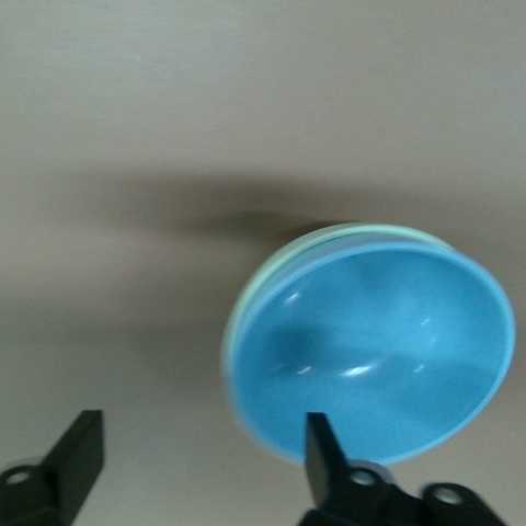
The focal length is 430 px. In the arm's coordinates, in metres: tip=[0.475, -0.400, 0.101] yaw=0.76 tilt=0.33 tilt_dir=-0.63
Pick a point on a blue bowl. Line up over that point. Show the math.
Blue bowl: at (367, 326)
Where the gripper would land: (203, 299)
Offset right in the picture: about 0.098 m
Offset up in the picture: about -0.013 m
Picture right, in the arm's axes = (cos(yaw), sin(yaw)) = (cos(0.76), sin(0.76)) = (0.725, 0.689)
Picture up, in the arm's axes = (-sin(yaw), cos(yaw)) = (-0.689, 0.725)
Move = offset right * picture right + offset up * picture up = 0.098 * (0.725, 0.689) + (-0.013) * (-0.689, 0.725) = (0.080, 0.058) m
Target = tip + move = (0.475, -0.400) + (0.080, 0.058) = (0.555, -0.342) m
Length of the move = sqrt(0.080^2 + 0.058^2) = 0.099 m
Lined up before moving (within 0.02 m)? 0.099 >= 0.02, so no
